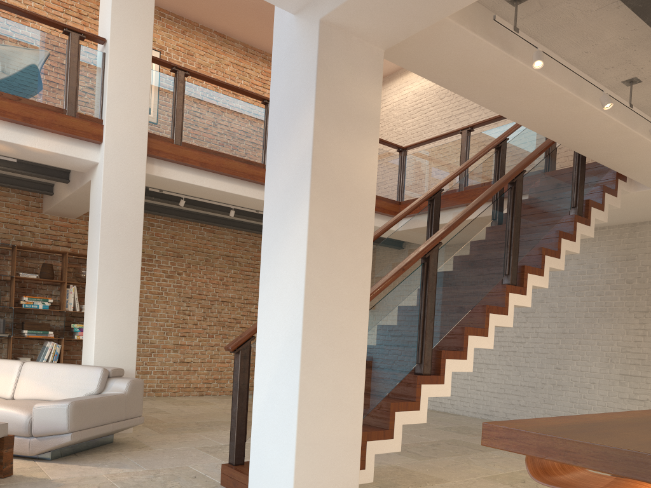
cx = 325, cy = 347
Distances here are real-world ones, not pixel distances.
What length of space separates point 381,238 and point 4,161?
235 inches

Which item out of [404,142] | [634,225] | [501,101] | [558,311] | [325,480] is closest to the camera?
[325,480]

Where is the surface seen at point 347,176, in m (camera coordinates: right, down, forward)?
(0.12, -0.90, 2.93)

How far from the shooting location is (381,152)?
27.0ft

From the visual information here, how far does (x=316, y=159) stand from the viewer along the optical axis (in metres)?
2.80

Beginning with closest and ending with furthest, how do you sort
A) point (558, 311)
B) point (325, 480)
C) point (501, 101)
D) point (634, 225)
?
point (325, 480)
point (501, 101)
point (634, 225)
point (558, 311)

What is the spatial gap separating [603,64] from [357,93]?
1.85 meters

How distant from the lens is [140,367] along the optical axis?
29.9 ft

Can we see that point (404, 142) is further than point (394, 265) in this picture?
Yes

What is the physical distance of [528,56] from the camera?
3.36m

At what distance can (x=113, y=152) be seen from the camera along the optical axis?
5781 mm

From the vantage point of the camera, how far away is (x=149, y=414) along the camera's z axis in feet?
24.2

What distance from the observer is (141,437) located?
5810mm

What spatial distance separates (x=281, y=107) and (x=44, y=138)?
366cm

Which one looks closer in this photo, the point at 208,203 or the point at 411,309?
the point at 411,309

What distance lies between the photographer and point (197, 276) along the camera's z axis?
9.65m

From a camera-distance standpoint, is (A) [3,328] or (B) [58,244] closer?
(A) [3,328]

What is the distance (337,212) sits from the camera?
2.90m

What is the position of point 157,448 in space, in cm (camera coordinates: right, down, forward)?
(-162, 97, 533)

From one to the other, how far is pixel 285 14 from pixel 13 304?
6260 millimetres

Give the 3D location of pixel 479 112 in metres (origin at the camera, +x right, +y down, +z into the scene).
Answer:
(2.54, -3.88, 9.15)

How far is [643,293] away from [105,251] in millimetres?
6456

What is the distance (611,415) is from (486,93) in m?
2.58
